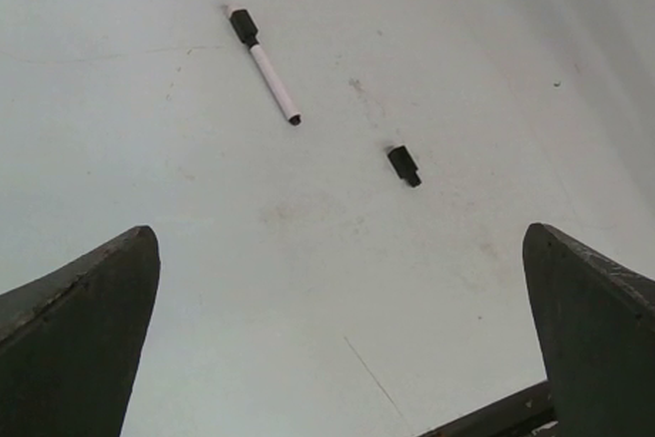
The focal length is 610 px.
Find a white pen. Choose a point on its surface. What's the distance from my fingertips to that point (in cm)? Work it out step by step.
Where the fingertips would meet: at (341, 238), depth: about 14.9 cm
White pen: at (239, 20), depth: about 48.0 cm
Ahead = object depth - fingertip depth = 48.0 - 14.9 = 33.1 cm
Right of the fingertips: about -8.5 cm
Down from the fingertips: about -13.1 cm
Distance = sqrt(ahead^2 + right^2 + down^2) = sqrt(33.1^2 + (-8.5)^2 + (-13.1)^2) = 36.6 cm
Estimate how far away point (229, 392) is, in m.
0.358
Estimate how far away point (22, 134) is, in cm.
37.7
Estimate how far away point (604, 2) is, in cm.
74.5
